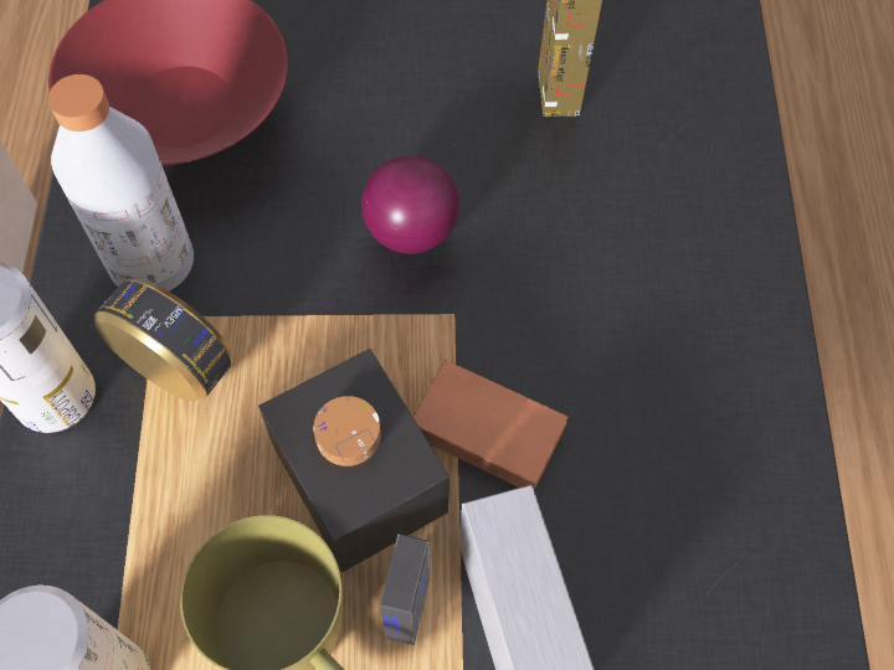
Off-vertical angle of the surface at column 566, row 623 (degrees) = 90
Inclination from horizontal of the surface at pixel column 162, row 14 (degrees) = 44
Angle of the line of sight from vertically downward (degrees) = 27
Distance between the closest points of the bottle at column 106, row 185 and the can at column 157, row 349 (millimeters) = 21
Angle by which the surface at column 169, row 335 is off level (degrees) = 27
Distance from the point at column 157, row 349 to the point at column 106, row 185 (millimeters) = 100
